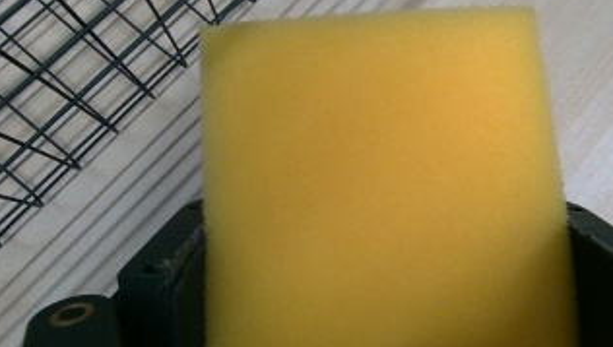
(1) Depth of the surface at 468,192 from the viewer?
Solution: 2.7in
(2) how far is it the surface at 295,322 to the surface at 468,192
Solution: 1.4in
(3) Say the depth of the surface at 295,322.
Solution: 2.7in
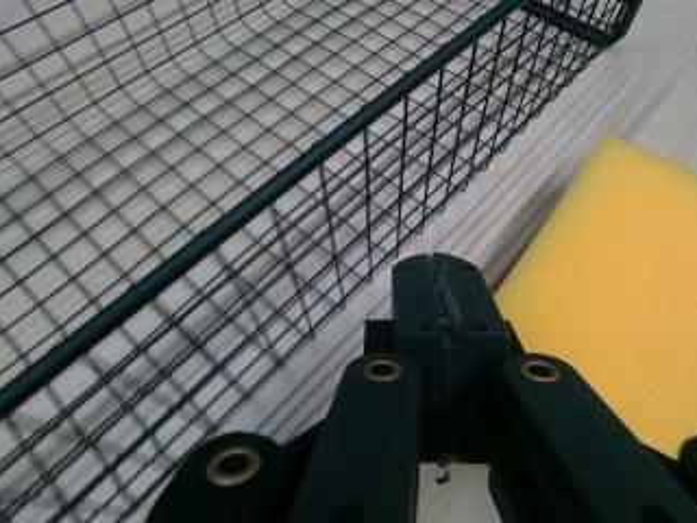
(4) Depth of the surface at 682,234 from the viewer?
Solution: 5.2in
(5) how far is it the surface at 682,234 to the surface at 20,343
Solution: 8.3in
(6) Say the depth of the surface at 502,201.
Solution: 7.0in
